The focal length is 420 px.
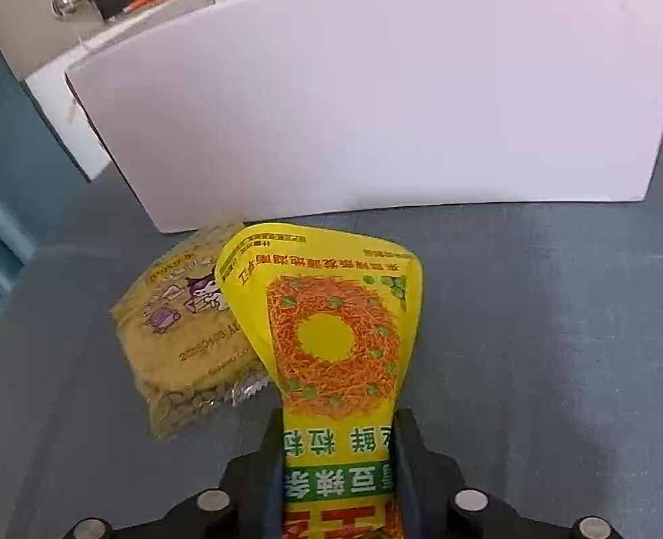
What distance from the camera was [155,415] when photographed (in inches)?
5.90

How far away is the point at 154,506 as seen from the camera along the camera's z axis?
0.13 meters

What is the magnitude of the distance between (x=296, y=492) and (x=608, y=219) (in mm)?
187

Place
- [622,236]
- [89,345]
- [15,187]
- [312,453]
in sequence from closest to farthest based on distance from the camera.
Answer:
[312,453] < [622,236] < [89,345] < [15,187]

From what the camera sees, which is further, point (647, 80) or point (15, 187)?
point (15, 187)

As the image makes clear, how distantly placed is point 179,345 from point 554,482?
14.6 centimetres

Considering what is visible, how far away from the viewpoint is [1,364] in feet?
0.68

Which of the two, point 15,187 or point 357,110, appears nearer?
point 357,110

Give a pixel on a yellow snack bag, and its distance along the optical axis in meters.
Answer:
(335,350), 0.117 meters

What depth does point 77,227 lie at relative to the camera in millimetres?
289

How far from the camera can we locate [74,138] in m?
0.55

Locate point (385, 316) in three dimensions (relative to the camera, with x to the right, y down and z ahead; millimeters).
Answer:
(17, 15, 129)

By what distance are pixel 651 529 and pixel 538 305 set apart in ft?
0.32

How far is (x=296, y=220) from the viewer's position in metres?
0.22

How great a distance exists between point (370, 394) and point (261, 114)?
0.13 meters

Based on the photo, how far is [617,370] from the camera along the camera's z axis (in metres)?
0.12

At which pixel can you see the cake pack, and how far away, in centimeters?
(180,325), 16.1 centimeters

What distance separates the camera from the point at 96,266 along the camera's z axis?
24.2cm

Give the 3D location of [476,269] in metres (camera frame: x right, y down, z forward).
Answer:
(0.062, -0.001, 0.171)
